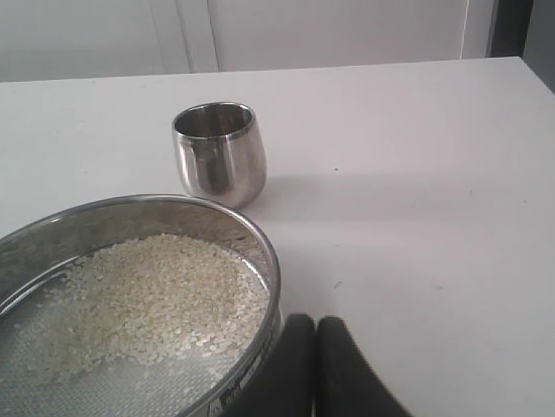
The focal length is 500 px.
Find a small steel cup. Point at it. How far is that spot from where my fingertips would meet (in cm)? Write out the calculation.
Where the fingertips would meet: pixel (313, 353), depth ≈ 12.0 cm
Small steel cup: pixel (221, 150), depth ≈ 39.2 cm
Ahead = object depth - fingertip depth = 39.2 - 12.0 = 27.2 cm
Right of the fingertips ≈ -7.4 cm
Down from the fingertips ≈ -8.7 cm
Straight-line distance = √(ahead² + right² + down²) = √(27.2² + (-7.4)² + (-8.7)²) = 29.5 cm
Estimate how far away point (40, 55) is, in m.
1.15
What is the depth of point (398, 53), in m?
1.11
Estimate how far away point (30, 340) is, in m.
0.32
